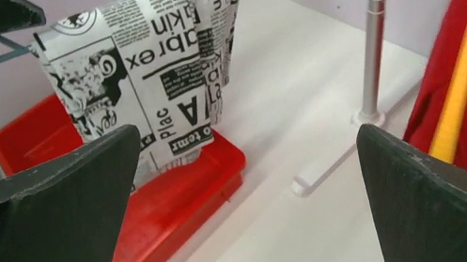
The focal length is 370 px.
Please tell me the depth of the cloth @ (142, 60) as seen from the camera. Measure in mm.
409
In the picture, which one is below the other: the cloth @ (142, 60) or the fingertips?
the fingertips
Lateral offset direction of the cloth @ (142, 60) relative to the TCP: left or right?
left
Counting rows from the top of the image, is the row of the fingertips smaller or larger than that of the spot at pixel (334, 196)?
smaller
